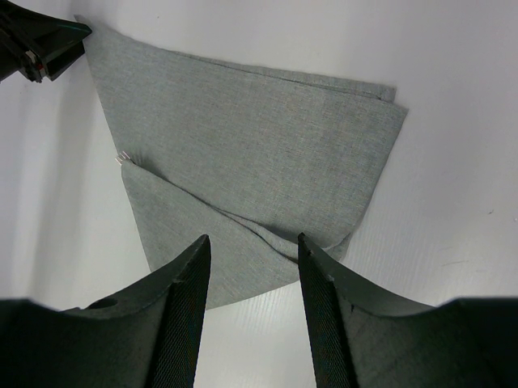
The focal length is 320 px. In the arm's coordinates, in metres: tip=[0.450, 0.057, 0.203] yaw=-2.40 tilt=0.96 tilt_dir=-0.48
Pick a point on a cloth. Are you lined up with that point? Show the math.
Cloth: pixel (252, 157)
Spot straight below the gripper: (336, 216)
Gap right in the image ≈ -0.094 m
Gap up in the image ≈ 0.065 m
Image right, in the arm's axes = (cos(yaw), sin(yaw)) = (cos(-2.40), sin(-2.40)) = (-0.737, -0.675)
Image up, in the arm's axes = (-sin(yaw), cos(yaw)) = (0.675, -0.737)
Move = gap right · image right + gap up · image up = -0.094 · (-0.737, -0.675) + 0.065 · (0.675, -0.737) = (0.113, 0.016) m
New position = tip + move = (0.450, 0.057) + (0.113, 0.016) = (0.563, 0.073) m
Distance to move = √(0.113² + 0.016²) = 0.114 m
Lined up (within 0.02 m)? 0.114 ≥ 0.02, so no
